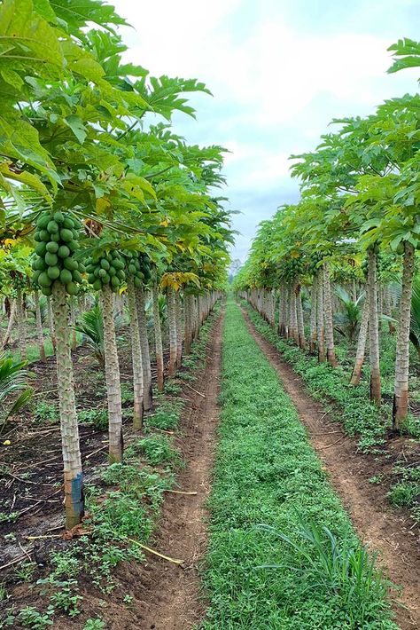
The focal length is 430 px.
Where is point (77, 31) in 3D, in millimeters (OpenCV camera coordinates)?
(-776, -1659, 2496)

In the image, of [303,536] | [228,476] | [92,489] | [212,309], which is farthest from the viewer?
[212,309]

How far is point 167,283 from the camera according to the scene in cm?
842

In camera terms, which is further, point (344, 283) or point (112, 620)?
point (344, 283)

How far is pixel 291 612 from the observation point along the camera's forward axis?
3639 millimetres

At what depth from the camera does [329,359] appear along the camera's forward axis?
12.4 metres

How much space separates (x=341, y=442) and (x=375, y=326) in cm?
230

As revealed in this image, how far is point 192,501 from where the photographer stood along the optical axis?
5875 millimetres

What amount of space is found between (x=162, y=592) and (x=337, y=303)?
80.5ft

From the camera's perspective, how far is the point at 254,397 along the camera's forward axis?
10.3m

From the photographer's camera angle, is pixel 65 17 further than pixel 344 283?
No

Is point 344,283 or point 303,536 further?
point 344,283

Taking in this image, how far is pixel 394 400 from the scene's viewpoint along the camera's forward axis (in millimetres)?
7184

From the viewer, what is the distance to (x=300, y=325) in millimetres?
17203

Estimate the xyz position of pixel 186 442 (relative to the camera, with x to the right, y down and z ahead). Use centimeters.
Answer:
(-43, 235, 786)

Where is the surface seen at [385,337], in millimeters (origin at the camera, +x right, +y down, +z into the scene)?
(7018, 906, 17078)

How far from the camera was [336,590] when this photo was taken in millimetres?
3662

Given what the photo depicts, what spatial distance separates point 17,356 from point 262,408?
1047cm

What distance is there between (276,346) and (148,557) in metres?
14.7

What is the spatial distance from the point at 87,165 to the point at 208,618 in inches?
154

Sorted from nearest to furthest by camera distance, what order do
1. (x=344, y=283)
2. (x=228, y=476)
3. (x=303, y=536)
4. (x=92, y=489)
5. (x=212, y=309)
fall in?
(x=303, y=536) < (x=92, y=489) < (x=228, y=476) < (x=344, y=283) < (x=212, y=309)

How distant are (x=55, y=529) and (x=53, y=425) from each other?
3.81 meters

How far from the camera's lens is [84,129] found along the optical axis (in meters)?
2.38
